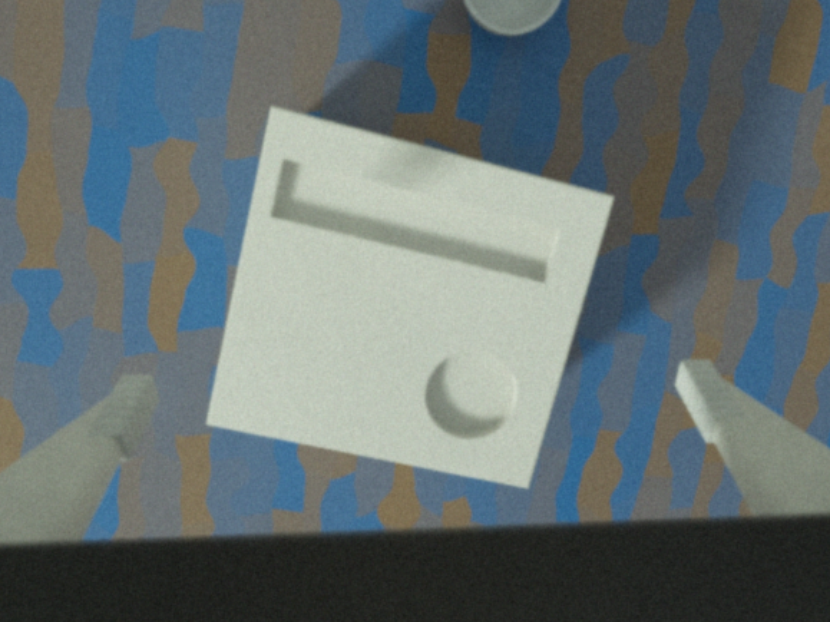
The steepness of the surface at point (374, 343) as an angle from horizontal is 0 degrees.
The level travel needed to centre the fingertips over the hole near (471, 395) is 23 millimetres.
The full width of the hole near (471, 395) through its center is 25 millimetres.
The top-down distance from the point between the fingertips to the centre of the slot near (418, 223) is 29 millimetres.
